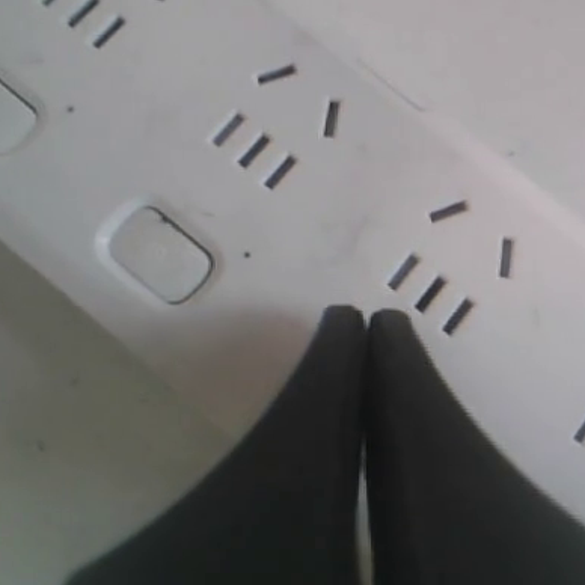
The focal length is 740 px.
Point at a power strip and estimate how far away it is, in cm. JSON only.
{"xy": [213, 183], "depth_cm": 12.7}
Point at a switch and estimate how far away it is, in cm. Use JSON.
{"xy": [153, 249], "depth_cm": 12.4}
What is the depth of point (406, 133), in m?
0.133
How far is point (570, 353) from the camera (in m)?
0.127
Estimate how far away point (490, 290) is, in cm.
12.8
